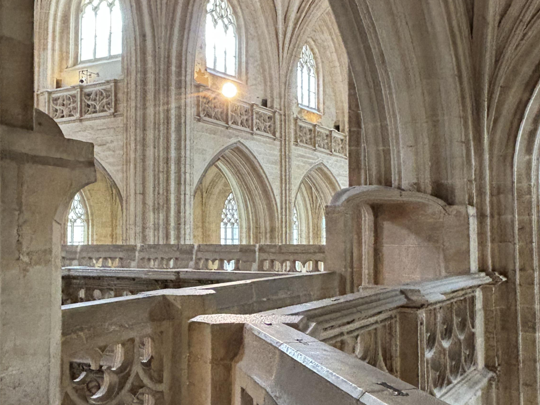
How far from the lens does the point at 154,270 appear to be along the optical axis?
5435 mm

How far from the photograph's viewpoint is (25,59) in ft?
7.24

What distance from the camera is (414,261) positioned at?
231 inches

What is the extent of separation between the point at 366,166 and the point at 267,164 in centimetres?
913

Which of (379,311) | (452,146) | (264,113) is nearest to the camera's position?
(379,311)

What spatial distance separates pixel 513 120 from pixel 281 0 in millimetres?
10149

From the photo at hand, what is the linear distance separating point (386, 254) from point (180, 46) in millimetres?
8220

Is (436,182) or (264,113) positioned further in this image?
(264,113)

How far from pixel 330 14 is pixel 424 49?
12.3 metres

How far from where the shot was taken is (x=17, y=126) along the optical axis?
2143mm

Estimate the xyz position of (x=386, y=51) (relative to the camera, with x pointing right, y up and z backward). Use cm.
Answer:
(112, 145, -596)

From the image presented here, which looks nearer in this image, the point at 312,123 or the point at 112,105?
the point at 112,105

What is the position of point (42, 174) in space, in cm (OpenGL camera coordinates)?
(-79, 10, -215)

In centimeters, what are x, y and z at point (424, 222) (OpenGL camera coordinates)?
(145, -19, -585)

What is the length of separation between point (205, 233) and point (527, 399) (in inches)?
558

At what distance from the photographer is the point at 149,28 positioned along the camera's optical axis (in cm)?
1242

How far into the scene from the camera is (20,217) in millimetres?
2073

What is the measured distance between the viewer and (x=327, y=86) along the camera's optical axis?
18770 millimetres

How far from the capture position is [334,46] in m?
18.6

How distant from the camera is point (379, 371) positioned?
1839 millimetres

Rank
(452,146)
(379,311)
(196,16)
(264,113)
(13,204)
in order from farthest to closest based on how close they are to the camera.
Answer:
(264,113) → (196,16) → (452,146) → (379,311) → (13,204)

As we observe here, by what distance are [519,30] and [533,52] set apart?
0.26 metres

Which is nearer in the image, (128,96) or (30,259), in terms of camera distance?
(30,259)
